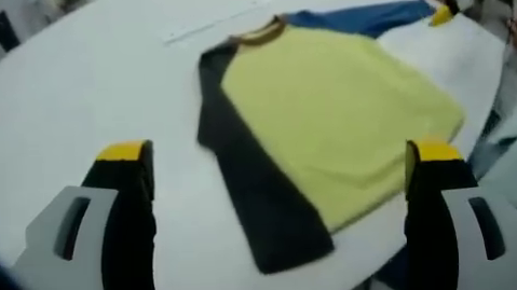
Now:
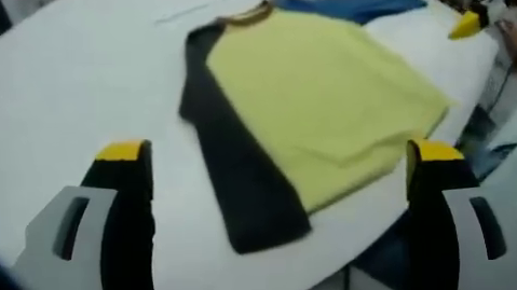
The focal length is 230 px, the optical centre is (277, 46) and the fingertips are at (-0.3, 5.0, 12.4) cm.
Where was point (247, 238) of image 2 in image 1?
[272, 259]
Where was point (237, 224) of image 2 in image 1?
[262, 246]
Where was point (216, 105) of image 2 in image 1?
[232, 127]
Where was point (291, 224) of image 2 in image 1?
[315, 244]
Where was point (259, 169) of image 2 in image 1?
[279, 191]
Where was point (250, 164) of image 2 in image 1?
[272, 188]
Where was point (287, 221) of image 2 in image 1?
[310, 241]
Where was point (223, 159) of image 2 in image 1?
[245, 183]
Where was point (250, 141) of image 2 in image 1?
[269, 164]
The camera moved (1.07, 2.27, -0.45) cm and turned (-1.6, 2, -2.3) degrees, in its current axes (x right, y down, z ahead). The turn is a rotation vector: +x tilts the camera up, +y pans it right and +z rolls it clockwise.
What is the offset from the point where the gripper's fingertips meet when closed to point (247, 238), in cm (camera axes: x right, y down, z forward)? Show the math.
In image 1: (272, 259)
Lens distortion: too large to triangulate
Depth by eye ≈ 17.5 cm
Right of the camera ≈ -3.1 cm
Down from the camera ≈ 20.1 cm
From the fingertips = (right, down, depth) - fingertips = (-3.1, 20.1, 17.5) - (-0.3, 5.0, 12.4) = (-2.8, 15.1, 5.1) cm
Between the fingers? no
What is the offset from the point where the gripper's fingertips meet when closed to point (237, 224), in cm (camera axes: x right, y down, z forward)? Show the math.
In image 1: (262, 246)
Lens distortion: too large to triangulate
Depth by eye ≈ 18.7 cm
Right of the camera ≈ -4.2 cm
Down from the camera ≈ 19.1 cm
From the fingertips = (right, down, depth) - fingertips = (-4.2, 19.1, 18.7) - (-0.3, 5.0, 12.4) = (-3.9, 14.1, 6.3) cm
Between the fingers? no
